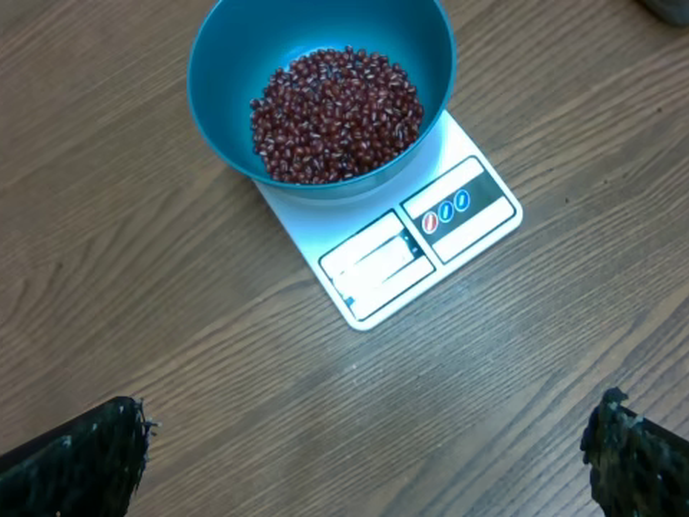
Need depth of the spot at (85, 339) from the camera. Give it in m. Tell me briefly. 0.379 m, roughly.
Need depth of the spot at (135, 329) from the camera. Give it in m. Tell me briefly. 0.374 m, roughly.
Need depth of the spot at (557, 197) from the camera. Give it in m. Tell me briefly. 0.348 m, roughly.
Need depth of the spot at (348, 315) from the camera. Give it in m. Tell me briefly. 0.335 m, roughly.
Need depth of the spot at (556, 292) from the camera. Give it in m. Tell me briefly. 0.332 m, roughly.
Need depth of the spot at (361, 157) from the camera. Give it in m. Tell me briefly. 0.313 m, roughly.
